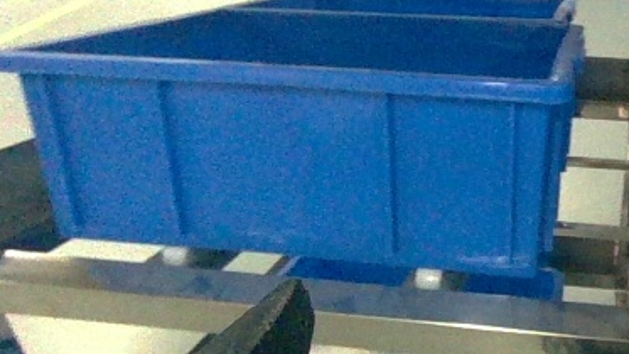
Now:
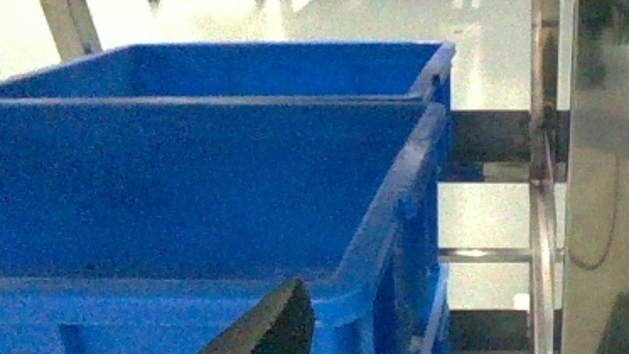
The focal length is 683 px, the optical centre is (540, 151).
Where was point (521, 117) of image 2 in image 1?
[626, 64]
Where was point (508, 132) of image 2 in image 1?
[613, 77]
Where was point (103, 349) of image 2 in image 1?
[405, 115]
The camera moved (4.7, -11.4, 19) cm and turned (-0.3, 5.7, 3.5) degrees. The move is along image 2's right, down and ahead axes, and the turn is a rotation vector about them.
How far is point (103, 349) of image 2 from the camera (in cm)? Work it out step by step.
Match in image 1: (405, 115)
Lens distortion: small
Corrected for the turn = (405, 115) rotated by (0.3, -5.7, -3.5) degrees = (331, 121)
Parallax in x = 331 - 103 = 228 px
Pixels from centre = 331 - 540 = -209 px
Depth = (focal length * move right - pixels from centre * move ahead) / parallax = (683 * 4.7 - (-209) * 19) / 228 = (3210.1 - (-3971)) / 228 = 7181.1 / 228 = 31.5 cm
